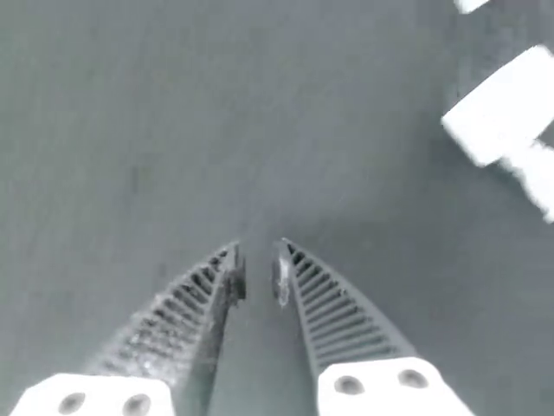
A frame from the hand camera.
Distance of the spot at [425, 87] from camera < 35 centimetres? yes
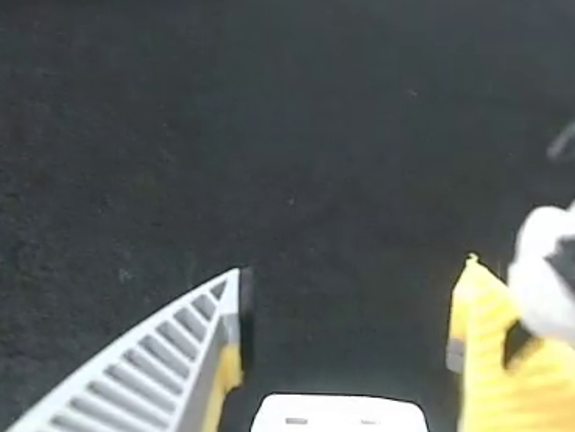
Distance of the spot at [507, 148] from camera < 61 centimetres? yes
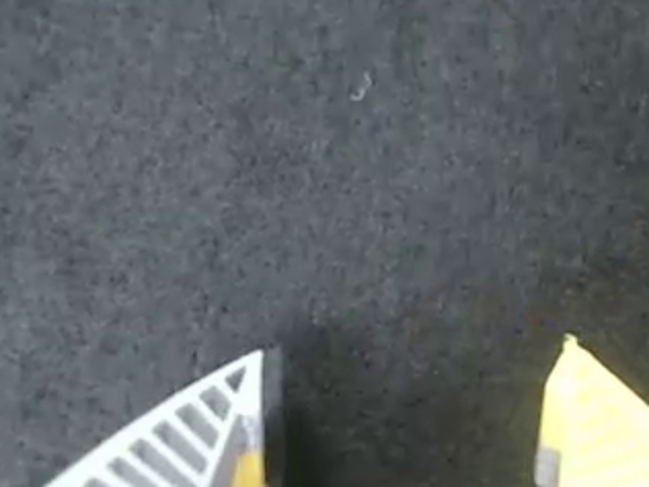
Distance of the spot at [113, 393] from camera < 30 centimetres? yes
